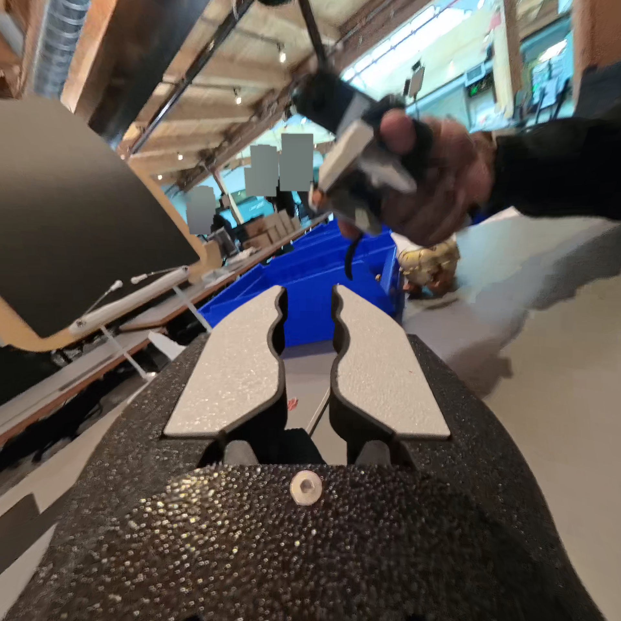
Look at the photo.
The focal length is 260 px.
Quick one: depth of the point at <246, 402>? Approximately 6.9cm
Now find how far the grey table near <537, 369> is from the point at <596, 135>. Approximately 23.2cm
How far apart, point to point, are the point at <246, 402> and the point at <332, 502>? Approximately 3.2cm
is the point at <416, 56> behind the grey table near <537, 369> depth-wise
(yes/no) Yes
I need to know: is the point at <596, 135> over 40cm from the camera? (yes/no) No
